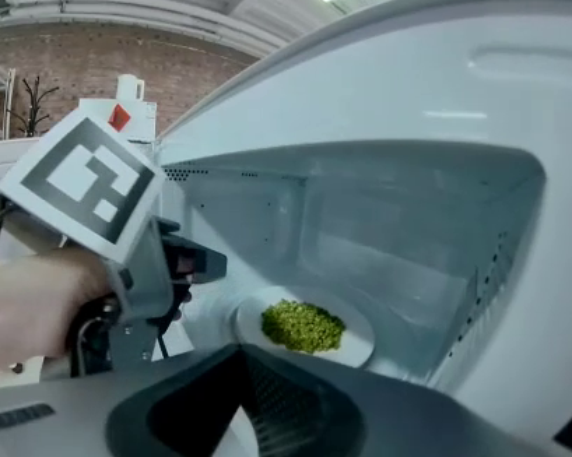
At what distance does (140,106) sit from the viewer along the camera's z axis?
40.04 inches

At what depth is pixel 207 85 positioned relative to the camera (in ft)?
5.864

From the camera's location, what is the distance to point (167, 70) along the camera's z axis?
1.491m

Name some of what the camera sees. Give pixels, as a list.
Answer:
- food plate [355, 341]

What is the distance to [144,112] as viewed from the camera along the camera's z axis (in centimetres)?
104.3

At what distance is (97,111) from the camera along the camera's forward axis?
84.1 centimetres

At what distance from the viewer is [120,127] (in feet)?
3.154

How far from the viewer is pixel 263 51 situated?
6.240ft

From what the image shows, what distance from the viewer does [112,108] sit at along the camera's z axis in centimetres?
90.1
